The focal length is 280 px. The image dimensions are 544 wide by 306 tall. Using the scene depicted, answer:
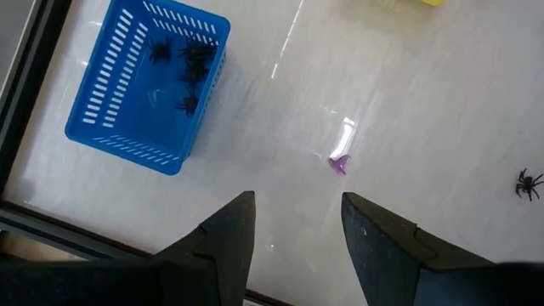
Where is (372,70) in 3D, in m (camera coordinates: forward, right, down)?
(0.305, 0.109, -0.095)

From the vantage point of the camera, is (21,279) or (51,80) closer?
(21,279)

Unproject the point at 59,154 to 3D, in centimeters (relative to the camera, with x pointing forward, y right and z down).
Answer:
(31.0, -24.4, -0.2)

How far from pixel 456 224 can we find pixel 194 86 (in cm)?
32.7

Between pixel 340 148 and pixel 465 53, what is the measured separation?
175mm

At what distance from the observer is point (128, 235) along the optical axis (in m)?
0.308

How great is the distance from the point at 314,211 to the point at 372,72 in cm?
16.7

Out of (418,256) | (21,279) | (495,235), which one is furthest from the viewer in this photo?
(495,235)

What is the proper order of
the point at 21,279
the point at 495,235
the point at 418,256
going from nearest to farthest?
the point at 21,279 < the point at 418,256 < the point at 495,235

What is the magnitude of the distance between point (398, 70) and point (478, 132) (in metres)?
0.113

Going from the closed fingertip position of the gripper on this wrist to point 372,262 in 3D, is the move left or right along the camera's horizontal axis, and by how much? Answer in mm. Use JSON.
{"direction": "right", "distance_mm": 19}

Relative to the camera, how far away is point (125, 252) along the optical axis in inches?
11.69

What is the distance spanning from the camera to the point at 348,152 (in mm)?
305

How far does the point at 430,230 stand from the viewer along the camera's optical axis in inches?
11.92

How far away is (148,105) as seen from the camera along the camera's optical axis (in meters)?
0.304

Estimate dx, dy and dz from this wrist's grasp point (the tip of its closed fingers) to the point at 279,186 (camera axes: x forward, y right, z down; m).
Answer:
(0.197, -0.005, 0.015)

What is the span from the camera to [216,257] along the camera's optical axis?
2.33 inches

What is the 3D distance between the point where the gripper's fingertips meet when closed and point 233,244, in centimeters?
4.4

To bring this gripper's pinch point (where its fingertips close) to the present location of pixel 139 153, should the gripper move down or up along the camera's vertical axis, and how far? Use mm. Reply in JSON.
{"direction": "up", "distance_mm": 22}

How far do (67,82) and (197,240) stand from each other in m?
0.343

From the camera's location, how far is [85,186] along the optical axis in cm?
30.9

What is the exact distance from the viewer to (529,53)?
0.302m

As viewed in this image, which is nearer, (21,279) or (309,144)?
(21,279)

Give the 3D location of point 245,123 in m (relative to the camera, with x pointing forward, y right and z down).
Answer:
(0.307, -0.033, -0.036)

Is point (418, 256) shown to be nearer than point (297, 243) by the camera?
Yes

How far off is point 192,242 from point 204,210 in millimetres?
252

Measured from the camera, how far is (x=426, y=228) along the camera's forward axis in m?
0.303
